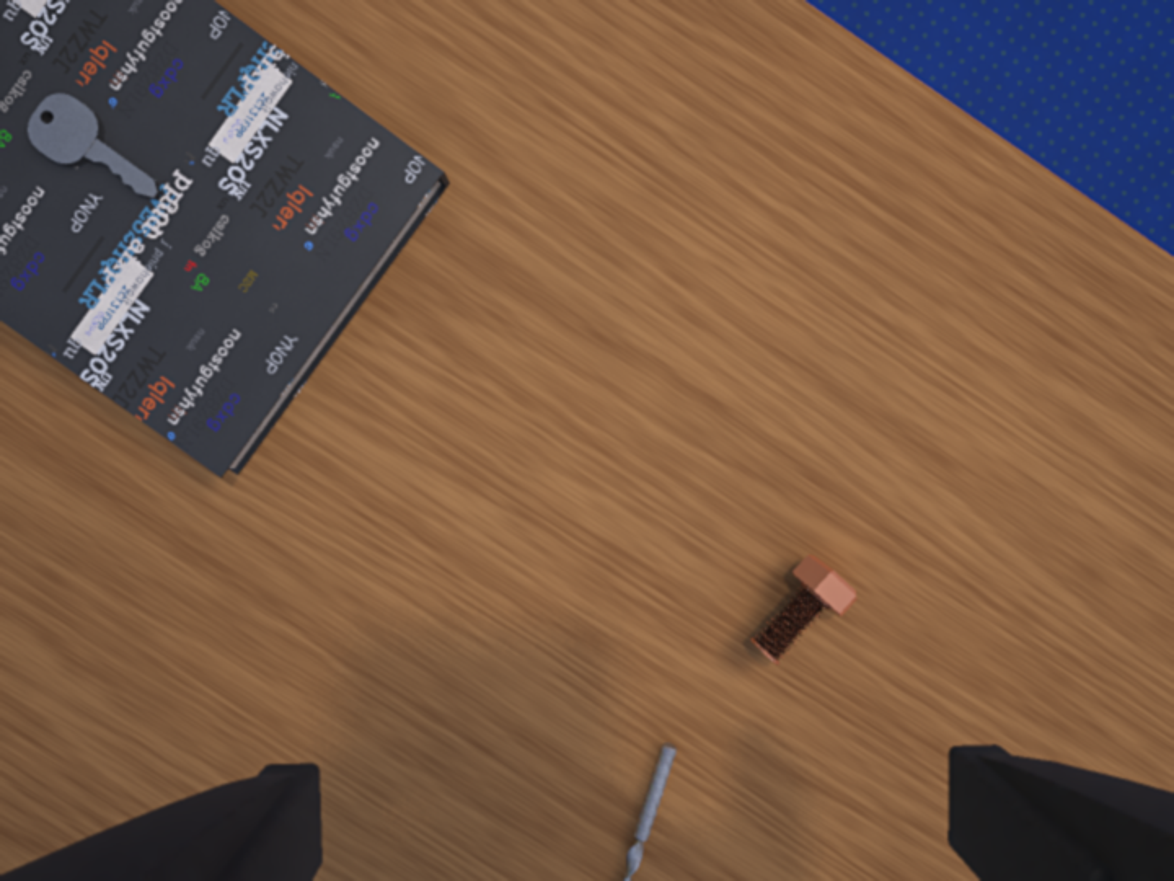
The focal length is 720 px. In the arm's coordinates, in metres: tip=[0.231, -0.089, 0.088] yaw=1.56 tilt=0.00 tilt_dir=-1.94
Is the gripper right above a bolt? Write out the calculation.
Bolt: pixel (806, 606)
Going straight down, the gripper lands at: (603, 602)
Gap right in the picture ≈ 0.064 m
Gap up in the picture ≈ 0.001 m
Picture right, in the arm's axes = (cos(yaw), sin(yaw)) = (cos(1.56), sin(1.56)) = (0.011, 1.000)
Picture up, in the arm's axes = (-sin(yaw), cos(yaw)) = (-1.000, 0.011)
Move = gap right * picture right + gap up * picture up = 0.064 * (0.011, 1.000) + 0.001 * (-1.000, 0.011) = (0.000, 0.064) m
Target = tip + move = (0.231, -0.089) + (0.000, 0.064) = (0.231, -0.025) m
Distance to move = sqrt(0.000^2 + 0.064^2) = 0.064 m
Lined up (within 0.02 m)? 0.064 >= 0.02, so no
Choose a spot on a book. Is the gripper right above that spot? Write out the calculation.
Book: pixel (225, 224)
Going straight down, the gripper lands at: (603, 602)
Gap right in the picture ≈ -0.114 m
Gap up in the picture ≈ 0.122 m
Picture right, in the arm's axes = (cos(yaw), sin(yaw)) = (cos(1.56), sin(1.56)) = (0.011, 1.000)
Picture up, in the arm's axes = (-sin(yaw), cos(yaw)) = (-1.000, 0.011)
Move = gap right * picture right + gap up * picture up = -0.114 * (0.011, 1.000) + 0.122 * (-1.000, 0.011) = (-0.123, -0.113) m
Target = tip + move = (0.231, -0.089) + (-0.123, -0.113) = (0.108, -0.202) m
Distance to move = sqrt((-0.123)^2 + (-0.113)^2) = 0.167 m
Lined up (within 0.02 m)? 0.167 >= 0.02, so no
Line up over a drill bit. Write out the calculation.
Drill bit: pixel (649, 808)
Going straight down, the gripper lands at: (603, 602)
Gap right in the picture ≈ 0.015 m
Gap up in the picture ≈ -0.067 m
Picture right, in the arm's axes = (cos(yaw), sin(yaw)) = (cos(1.56), sin(1.56)) = (0.011, 1.000)
Picture up, in the arm's axes = (-sin(yaw), cos(yaw)) = (-1.000, 0.011)
Move = gap right * picture right + gap up * picture up = 0.015 * (0.011, 1.000) + (-0.067) * (-1.000, 0.011) = (0.067, 0.014) m
Target = tip + move = (0.231, -0.089) + (0.067, 0.014) = (0.298, -0.075) m
Distance to move = sqrt(0.067^2 + 0.014^2) = 0.068 m
Lined up before moving (within 0.02 m)? 0.068 >= 0.02, so no
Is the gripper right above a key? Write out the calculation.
Key: pixel (82, 141)
Going straight down, the gripper lands at: (603, 602)
Gap right in the picture ≈ -0.155 m
Gap up in the picture ≈ 0.146 m
Picture right, in the arm's axes = (cos(yaw), sin(yaw)) = (cos(1.56), sin(1.56)) = (0.011, 1.000)
Picture up, in the arm's axes = (-sin(yaw), cos(yaw)) = (-1.000, 0.011)
Move = gap right * picture right + gap up * picture up = -0.155 * (0.011, 1.000) + 0.146 * (-1.000, 0.011) = (-0.148, -0.153) m
Target = tip + move = (0.231, -0.089) + (-0.148, -0.153) = (0.083, -0.242) m
Distance to move = sqrt((-0.148)^2 + (-0.153)^2) = 0.213 m
Lined up (within 0.02 m)? 0.213 >= 0.02, so no
